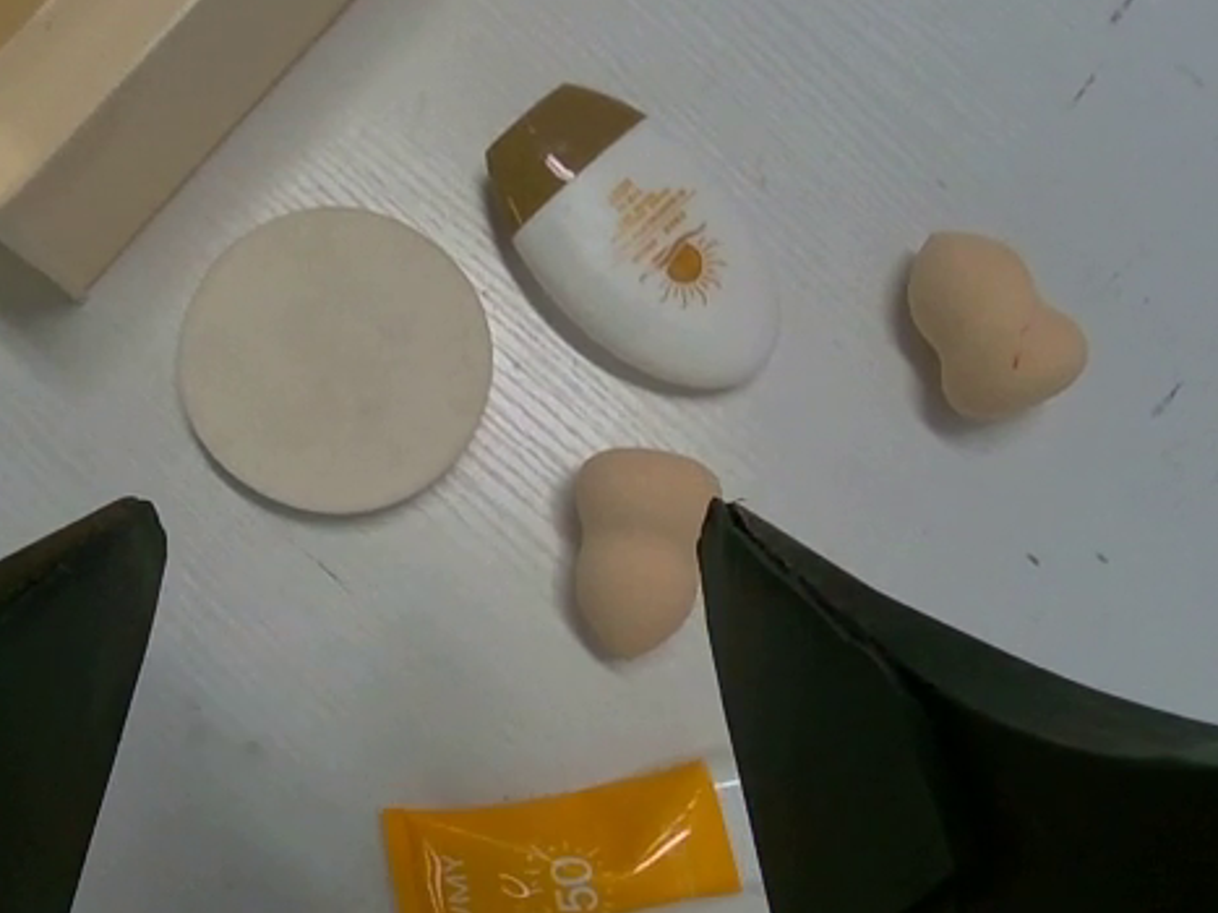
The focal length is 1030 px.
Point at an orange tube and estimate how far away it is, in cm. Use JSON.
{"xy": [499, 877], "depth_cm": 25.9}
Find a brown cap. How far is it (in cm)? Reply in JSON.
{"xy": [572, 123], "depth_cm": 29.2}
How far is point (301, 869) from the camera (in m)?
0.275
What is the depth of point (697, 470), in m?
0.271
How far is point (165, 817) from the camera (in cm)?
27.5
